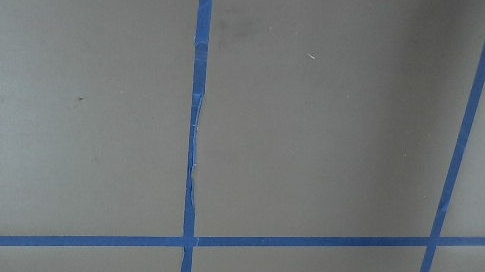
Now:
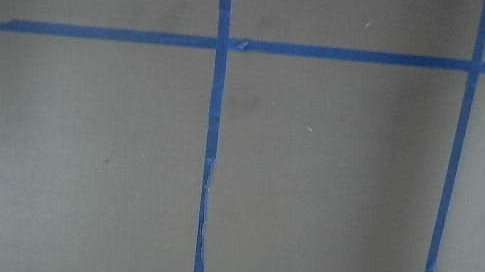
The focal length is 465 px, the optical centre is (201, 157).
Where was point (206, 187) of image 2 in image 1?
[195, 126]
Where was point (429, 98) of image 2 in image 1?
[451, 18]
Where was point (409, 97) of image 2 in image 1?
[428, 17]
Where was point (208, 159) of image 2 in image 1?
[196, 94]
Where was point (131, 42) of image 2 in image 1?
out of view
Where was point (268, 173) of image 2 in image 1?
[264, 109]
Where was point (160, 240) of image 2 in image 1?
[146, 185]
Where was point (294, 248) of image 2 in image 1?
[294, 191]
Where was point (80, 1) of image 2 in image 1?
out of view
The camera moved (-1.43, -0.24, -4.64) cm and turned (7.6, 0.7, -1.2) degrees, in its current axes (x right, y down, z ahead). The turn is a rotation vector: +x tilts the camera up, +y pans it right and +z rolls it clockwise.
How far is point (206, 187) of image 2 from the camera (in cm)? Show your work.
In image 1: (195, 126)
Lens distortion: small
With the camera's turn undone = (195, 126) rotated by (-7.6, -0.7, 1.2) degrees = (189, 188)
Parallax in x = 189 − 206 = -17 px
Pixels from centre = 189 − 201 = -12 px
Depth = (focal length × move right − pixels from centre × move ahead) / parallax = (465 × (-1.43) − (-12) × (-4.64)) / (-17) = (-664.95 − 55.68) / (-17) = -720.63 / (-17) = 42.4 cm
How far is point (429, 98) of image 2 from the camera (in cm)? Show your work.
In image 1: (451, 18)
Lens distortion: small
With the camera's turn undone = (451, 18) rotated by (-7.6, -0.7, 1.2) degrees = (439, 89)
Parallax in x = 439 − 429 = 10 px
Pixels from centre = 439 − 201 = 238 px
Depth = (focal length × move right − pixels from centre × move ahead) / parallax = (465 × (-1.43) − 238 × (-4.64)) / 10 = (-664.95 − (-1104.32)) / 10 = 439.37 / 10 = 43.9 cm
